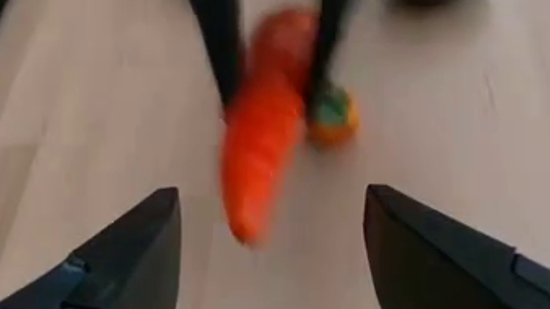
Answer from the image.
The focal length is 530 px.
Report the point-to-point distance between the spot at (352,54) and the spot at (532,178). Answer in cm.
Approximately 13.3 cm

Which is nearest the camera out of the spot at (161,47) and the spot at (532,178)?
The spot at (532,178)

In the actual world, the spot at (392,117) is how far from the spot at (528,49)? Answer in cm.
Approximately 9.4 cm

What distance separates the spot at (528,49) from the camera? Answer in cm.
Approximately 33.9 cm

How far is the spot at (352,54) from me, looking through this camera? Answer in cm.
Approximately 36.2 cm

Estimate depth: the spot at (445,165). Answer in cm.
Approximately 30.9 cm

